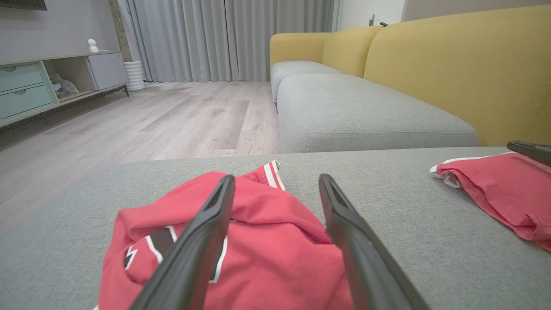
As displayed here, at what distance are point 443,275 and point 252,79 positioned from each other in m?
3.60

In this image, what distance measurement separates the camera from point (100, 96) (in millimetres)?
2422

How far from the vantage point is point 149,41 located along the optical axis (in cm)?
306.7

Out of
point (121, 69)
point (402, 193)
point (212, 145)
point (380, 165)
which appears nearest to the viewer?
point (402, 193)

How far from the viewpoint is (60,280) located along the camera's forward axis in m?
0.17

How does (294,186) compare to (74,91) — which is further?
(74,91)

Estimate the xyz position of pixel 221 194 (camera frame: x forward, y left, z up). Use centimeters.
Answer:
(8.3, 2.1, -1.2)

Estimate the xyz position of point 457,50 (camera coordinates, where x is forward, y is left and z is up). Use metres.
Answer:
(0.721, -0.649, 0.409)

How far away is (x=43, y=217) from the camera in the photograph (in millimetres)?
249

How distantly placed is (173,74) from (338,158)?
3.69 metres

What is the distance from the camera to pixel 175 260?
6.1cm

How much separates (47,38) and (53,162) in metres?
1.55

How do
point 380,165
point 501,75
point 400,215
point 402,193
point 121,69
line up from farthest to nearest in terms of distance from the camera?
point 121,69 → point 501,75 → point 380,165 → point 402,193 → point 400,215

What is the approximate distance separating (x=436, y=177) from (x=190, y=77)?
371.1 centimetres

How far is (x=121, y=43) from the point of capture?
2.48 meters

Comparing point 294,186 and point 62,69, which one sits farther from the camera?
point 62,69

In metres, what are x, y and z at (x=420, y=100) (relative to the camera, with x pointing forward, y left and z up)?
(0.821, -0.575, 0.254)

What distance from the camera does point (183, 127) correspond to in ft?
5.03

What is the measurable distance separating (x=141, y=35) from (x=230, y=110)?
2.38m

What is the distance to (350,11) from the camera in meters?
2.39

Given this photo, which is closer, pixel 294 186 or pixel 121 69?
pixel 294 186

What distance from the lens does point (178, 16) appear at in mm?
2943

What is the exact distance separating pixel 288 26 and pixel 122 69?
227.6 cm
